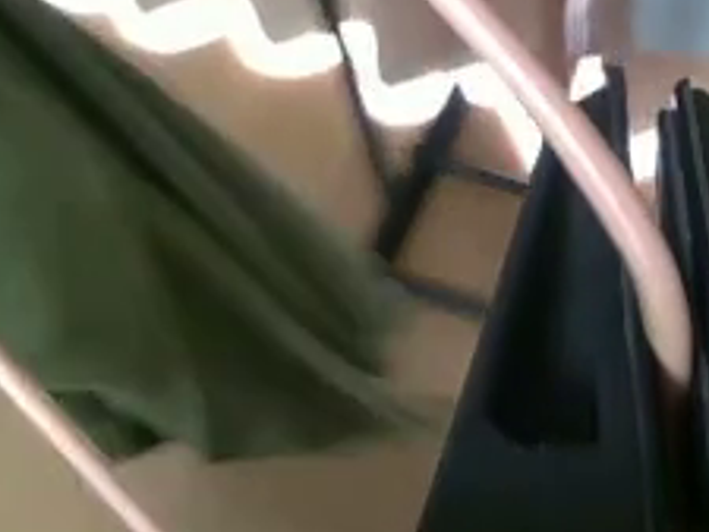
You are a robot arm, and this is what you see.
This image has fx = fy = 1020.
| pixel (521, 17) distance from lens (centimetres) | 103.9 |
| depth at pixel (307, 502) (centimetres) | 107.3 |
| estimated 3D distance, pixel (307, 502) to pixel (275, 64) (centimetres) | 53.1 |
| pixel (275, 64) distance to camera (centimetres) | 129.2 |
